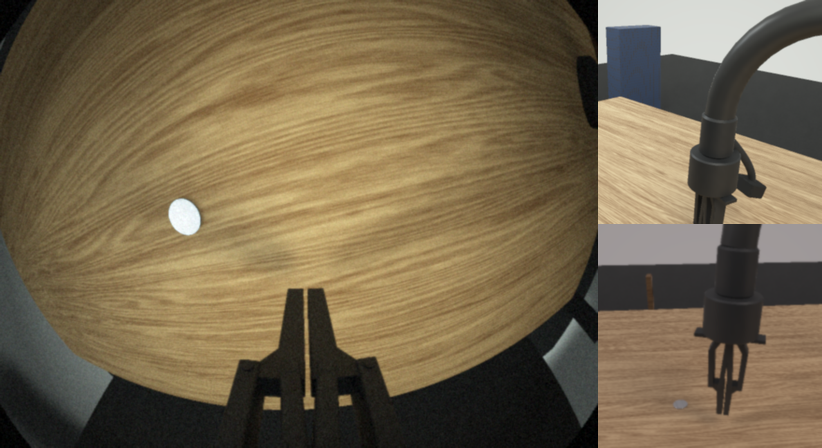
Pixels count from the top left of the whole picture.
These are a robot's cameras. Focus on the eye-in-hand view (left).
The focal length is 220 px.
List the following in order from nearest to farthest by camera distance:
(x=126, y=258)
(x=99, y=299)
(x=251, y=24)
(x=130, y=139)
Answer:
(x=251, y=24) < (x=130, y=139) < (x=126, y=258) < (x=99, y=299)

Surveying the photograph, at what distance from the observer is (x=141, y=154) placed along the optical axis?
11.1 cm

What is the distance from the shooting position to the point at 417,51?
0.080 meters

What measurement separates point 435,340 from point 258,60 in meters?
0.265

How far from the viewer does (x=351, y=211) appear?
0.119 metres

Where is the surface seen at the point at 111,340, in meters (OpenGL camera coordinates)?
(-0.304, -0.190, -0.221)

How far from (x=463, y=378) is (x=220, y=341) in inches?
20.97

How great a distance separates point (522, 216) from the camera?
4.33 inches

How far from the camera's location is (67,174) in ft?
0.384

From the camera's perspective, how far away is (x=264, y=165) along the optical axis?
0.112 meters

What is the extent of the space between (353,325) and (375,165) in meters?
0.121

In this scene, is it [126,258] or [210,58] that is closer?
[210,58]

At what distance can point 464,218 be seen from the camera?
115 millimetres

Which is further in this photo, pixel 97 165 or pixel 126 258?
pixel 126 258

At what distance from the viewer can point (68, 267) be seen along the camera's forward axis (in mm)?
166

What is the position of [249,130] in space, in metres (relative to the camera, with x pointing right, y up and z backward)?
(-0.026, 0.049, -0.105)

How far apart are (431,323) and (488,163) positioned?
0.140 m
